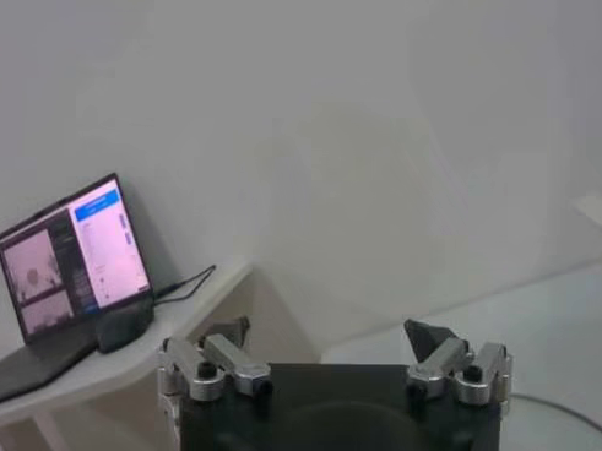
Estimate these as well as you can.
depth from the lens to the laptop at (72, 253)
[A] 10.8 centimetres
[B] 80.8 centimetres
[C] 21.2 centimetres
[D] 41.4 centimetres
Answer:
B
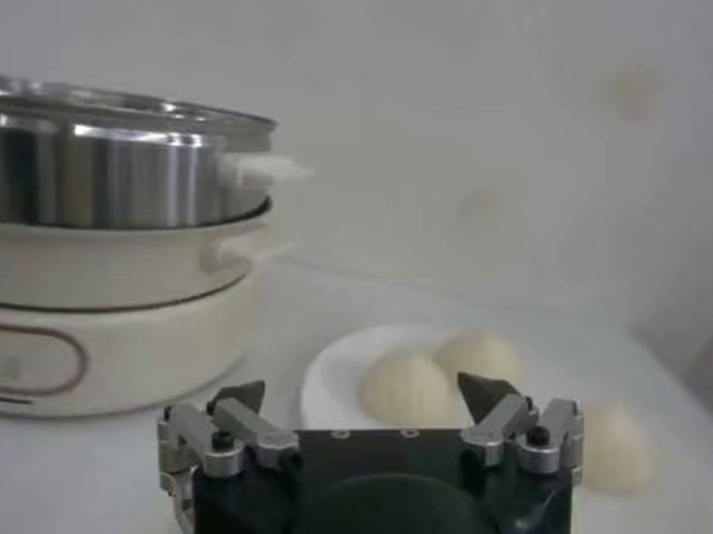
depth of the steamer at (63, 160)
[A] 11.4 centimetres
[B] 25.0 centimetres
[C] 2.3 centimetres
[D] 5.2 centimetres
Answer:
B
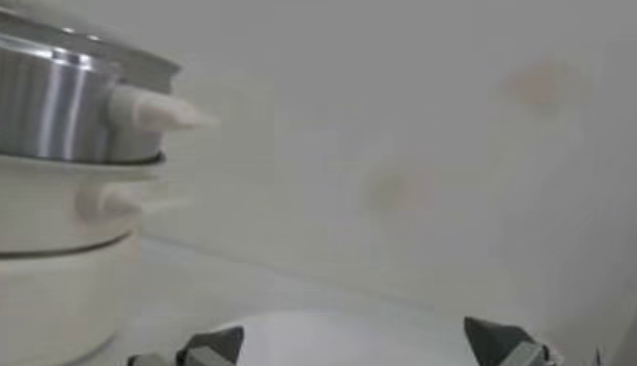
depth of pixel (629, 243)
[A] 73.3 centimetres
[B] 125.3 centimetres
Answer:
A
